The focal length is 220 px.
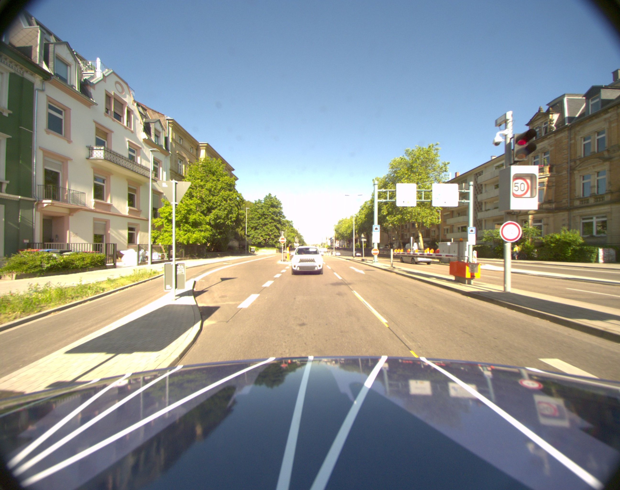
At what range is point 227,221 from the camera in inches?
1010

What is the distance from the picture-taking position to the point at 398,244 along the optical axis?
64771mm

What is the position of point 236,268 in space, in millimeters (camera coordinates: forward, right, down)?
(16684, -5730, 1630)

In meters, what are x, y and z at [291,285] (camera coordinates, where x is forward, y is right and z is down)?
(9.53, -0.88, 1.65)

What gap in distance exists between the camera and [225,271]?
1452 centimetres

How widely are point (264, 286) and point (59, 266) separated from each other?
410 inches

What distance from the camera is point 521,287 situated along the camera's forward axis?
927 centimetres

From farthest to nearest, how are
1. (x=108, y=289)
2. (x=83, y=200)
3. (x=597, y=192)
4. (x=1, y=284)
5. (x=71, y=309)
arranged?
(x=597, y=192) > (x=83, y=200) > (x=1, y=284) > (x=108, y=289) > (x=71, y=309)

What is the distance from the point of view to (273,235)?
52.3 metres

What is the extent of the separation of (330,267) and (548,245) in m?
22.7

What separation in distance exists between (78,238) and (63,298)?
45.8 feet

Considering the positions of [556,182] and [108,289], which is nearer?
[108,289]

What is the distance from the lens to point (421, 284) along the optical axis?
30.4 ft

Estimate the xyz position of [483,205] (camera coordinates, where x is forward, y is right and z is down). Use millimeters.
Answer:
(34398, 27218, -6622)

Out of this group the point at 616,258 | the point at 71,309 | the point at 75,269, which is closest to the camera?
the point at 71,309

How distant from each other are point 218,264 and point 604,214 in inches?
1427

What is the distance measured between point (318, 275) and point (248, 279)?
4.13 metres

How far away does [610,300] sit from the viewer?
708 cm

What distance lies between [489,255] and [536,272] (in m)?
16.1

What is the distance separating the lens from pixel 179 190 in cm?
577

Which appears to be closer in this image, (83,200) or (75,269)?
(75,269)

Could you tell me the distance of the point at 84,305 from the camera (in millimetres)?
6144

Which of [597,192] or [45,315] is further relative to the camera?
[597,192]
